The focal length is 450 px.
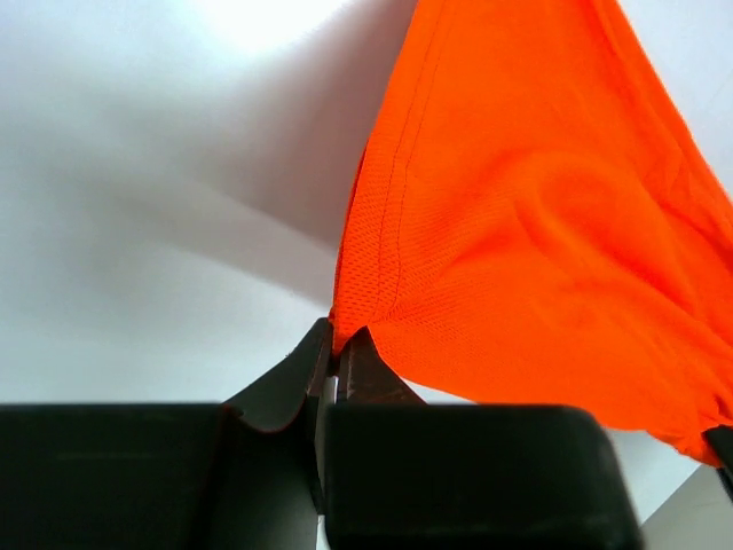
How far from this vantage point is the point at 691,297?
0.359 metres

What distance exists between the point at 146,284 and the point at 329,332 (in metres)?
0.167

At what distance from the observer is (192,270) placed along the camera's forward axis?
258 millimetres

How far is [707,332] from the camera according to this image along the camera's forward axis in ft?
1.209

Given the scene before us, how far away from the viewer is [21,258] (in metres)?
0.224

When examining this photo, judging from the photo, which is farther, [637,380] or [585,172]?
[637,380]

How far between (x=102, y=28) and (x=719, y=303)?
0.474 m

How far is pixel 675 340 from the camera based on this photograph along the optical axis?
1.219 ft

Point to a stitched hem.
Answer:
(395, 195)

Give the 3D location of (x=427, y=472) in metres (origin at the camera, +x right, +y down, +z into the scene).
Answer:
(0.005, 0.013, 0.030)

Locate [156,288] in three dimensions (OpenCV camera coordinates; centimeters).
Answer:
(-11.5, 0.5, 25.5)

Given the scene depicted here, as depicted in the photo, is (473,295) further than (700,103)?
No

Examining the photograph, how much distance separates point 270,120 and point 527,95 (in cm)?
15.6

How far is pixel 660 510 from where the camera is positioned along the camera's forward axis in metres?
0.792

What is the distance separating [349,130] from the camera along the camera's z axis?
0.821 ft

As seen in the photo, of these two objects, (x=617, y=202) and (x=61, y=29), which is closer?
(x=61, y=29)

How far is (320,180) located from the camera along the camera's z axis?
0.848ft
